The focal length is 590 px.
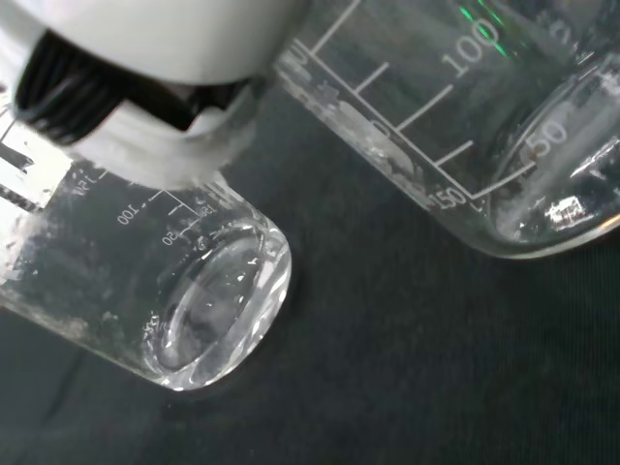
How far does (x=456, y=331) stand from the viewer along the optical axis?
12.8cm

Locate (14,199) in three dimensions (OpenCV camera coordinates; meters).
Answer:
(-0.070, -0.008, 0.140)

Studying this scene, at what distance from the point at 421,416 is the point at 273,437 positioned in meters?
0.043

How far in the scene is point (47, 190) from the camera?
5.69 inches

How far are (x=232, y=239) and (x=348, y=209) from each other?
0.037 metres

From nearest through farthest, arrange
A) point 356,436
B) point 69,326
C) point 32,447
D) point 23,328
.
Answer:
point 356,436, point 69,326, point 32,447, point 23,328

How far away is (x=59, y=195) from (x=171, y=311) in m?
0.048

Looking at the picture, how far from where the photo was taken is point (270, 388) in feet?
0.523

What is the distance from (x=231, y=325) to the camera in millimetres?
177

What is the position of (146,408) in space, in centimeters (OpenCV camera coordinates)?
(-5.5, 5.8, 19.8)

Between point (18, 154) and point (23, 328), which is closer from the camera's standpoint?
point (18, 154)

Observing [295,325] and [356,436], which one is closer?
[356,436]

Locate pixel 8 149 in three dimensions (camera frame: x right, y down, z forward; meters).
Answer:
(-0.069, -0.019, 0.136)

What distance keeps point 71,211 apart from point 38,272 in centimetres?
1.7

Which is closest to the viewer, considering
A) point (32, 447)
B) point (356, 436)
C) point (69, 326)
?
point (356, 436)

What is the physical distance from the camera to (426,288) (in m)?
0.142

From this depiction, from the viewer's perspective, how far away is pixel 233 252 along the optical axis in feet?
0.602

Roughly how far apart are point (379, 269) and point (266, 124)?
0.449 feet

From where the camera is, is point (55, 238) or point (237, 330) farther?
point (237, 330)

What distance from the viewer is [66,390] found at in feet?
0.826

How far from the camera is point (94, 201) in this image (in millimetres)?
153

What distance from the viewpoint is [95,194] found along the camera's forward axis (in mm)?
153

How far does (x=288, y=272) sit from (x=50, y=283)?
0.068 metres
